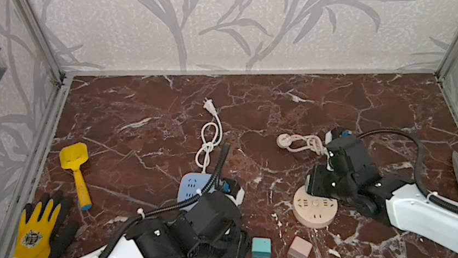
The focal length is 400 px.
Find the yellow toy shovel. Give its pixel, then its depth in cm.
(71, 157), 102.6 cm
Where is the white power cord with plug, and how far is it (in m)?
(211, 133), 1.097 m
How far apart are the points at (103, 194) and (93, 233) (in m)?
0.100
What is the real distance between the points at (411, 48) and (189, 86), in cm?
68.3
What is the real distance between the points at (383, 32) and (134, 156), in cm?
78.9
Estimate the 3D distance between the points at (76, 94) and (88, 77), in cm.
7.5
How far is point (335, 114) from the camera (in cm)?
115.0
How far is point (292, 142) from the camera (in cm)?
105.9
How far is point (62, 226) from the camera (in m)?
0.929
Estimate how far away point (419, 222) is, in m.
0.588
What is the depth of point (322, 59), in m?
1.258
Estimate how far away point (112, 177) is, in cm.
101.4
